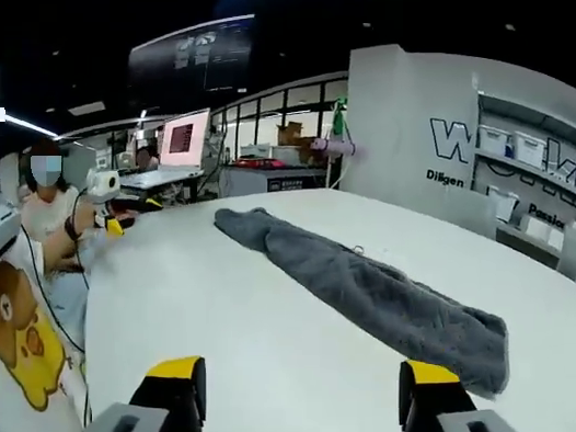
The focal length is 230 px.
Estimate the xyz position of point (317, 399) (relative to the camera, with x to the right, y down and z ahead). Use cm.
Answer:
(2.5, 17.1, 16.4)

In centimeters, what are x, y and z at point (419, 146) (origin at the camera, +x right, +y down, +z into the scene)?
(150.1, -87.1, 228.5)

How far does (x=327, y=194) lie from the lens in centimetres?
117.8

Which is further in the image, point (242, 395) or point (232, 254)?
point (232, 254)

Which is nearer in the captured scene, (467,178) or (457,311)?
(457,311)

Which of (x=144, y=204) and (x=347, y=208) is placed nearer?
(x=144, y=204)

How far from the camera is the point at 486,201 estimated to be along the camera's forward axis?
109.6cm

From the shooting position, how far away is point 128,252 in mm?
450

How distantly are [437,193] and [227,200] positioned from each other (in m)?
2.344

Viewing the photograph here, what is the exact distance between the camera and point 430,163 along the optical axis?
223.3cm

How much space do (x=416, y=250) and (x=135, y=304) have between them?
24.57 inches

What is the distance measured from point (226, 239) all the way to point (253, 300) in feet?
0.830

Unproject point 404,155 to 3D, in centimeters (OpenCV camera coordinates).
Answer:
(135.5, -76.9, 242.1)

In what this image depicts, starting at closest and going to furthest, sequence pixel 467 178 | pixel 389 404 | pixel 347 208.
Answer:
1. pixel 389 404
2. pixel 347 208
3. pixel 467 178

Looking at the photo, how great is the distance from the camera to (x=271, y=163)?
2.697 meters

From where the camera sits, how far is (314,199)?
1.045m

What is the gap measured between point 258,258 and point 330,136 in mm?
2354

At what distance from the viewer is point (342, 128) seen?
8.164 feet

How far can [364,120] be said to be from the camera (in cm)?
264.9

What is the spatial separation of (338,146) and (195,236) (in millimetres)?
2221

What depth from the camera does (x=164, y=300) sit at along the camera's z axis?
29.9 cm

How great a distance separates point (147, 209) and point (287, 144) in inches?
107.85

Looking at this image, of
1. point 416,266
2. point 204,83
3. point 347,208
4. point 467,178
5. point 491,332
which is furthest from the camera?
point 467,178
